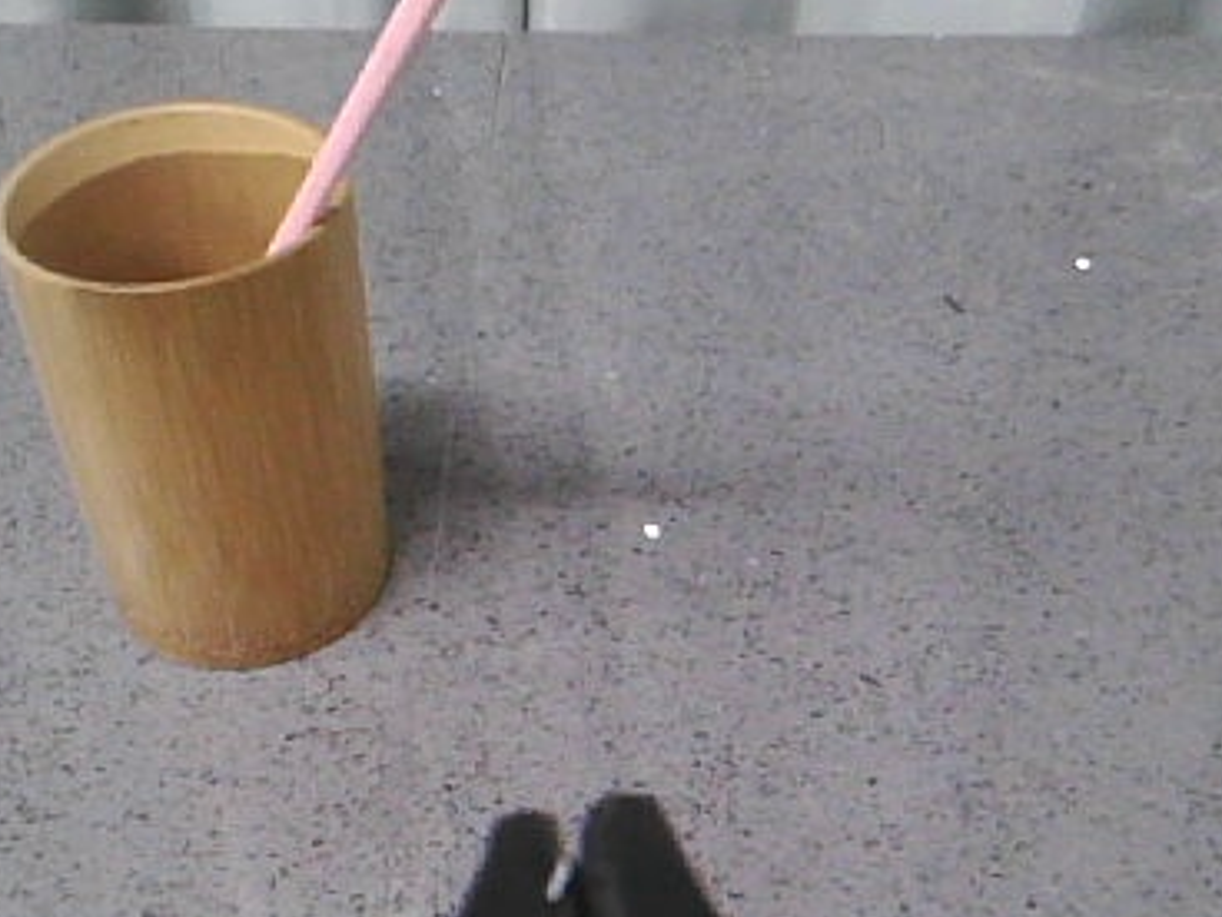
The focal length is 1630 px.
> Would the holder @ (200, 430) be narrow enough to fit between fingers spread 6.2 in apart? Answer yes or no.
yes
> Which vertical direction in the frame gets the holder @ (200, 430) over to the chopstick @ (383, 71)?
up
